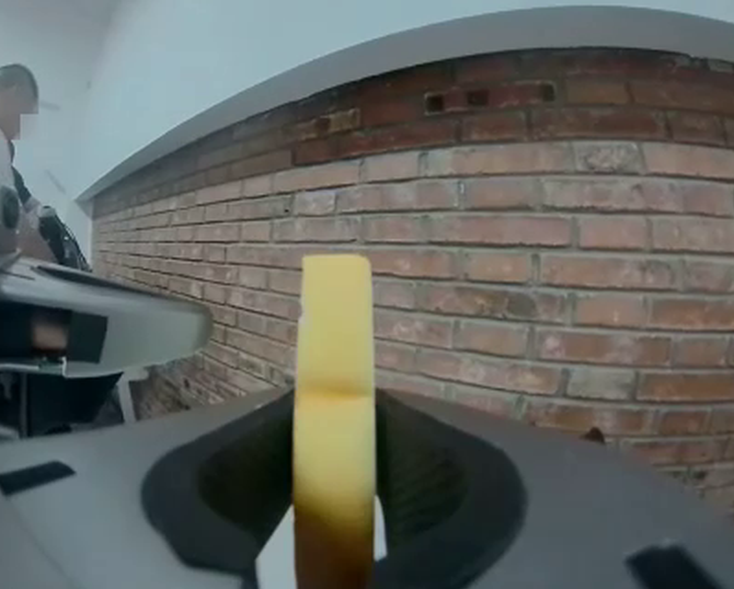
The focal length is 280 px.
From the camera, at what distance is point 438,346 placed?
466mm

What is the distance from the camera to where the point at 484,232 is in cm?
41.2

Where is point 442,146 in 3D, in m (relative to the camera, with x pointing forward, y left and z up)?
(0.419, -0.130, 0.246)

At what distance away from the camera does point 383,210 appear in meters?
0.48

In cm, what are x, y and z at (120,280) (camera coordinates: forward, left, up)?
(110.2, 122.2, 3.4)

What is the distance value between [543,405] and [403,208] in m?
0.40

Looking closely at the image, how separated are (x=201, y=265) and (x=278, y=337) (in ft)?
1.17

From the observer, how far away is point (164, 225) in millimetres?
837

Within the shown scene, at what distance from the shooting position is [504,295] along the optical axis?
410 millimetres

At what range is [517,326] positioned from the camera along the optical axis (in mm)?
406

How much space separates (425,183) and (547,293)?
262 millimetres

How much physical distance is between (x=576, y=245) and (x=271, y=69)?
0.59m

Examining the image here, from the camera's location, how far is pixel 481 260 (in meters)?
0.42

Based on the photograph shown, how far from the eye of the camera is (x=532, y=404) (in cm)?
40.6

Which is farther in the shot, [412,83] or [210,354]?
[210,354]

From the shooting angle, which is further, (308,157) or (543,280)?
(308,157)

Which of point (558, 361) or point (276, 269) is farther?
point (276, 269)
